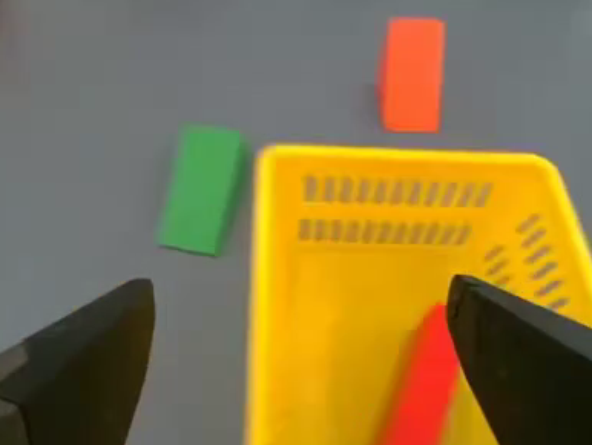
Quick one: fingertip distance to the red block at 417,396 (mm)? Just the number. 95
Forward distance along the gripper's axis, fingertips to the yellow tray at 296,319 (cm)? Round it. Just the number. 9
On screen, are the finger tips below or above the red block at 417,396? above
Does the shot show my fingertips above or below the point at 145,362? above
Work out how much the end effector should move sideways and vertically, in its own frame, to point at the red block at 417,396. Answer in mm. right: 48 / down: 66
